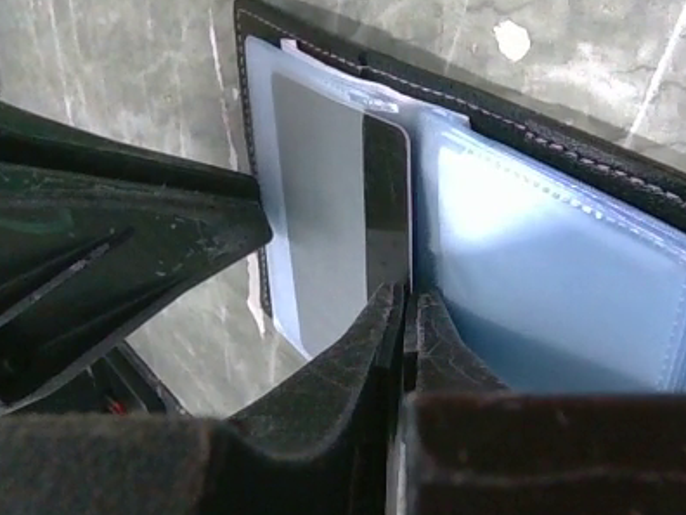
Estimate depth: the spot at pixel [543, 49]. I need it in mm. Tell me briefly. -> The range from the camera to the spot at pixel [543, 49] is 108 millimeters.
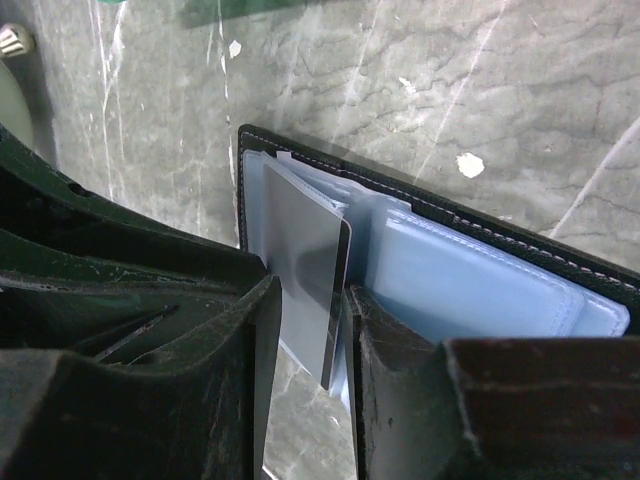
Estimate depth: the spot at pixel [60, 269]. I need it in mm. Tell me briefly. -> The range from the camera to the spot at pixel [60, 269] is 120 millimeters.
